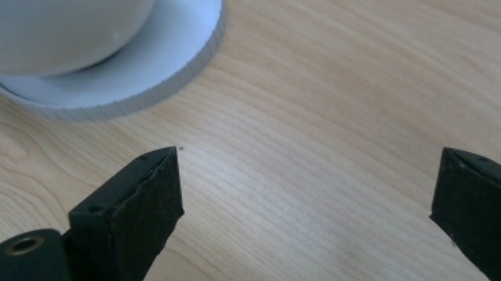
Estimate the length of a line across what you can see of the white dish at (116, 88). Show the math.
Physical size ≈ 13.9 cm
Edge pixels: (37, 112), (222, 3)
Size in the image = √((222 − 37)² + (112 − 3)²) = 215 px
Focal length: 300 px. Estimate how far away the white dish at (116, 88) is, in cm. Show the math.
Depth = focal length × physical size ÷ size in the image = 300 × 13.9 ÷ 215 = 19.4 cm
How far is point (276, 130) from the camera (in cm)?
18.3
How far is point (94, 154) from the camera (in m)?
0.176
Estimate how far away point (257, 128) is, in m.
0.184
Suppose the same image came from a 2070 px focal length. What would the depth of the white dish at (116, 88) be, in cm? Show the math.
Depth = focal length × physical size ÷ size in the image = 2070 × 13.9 ÷ 215 = 133.8 cm
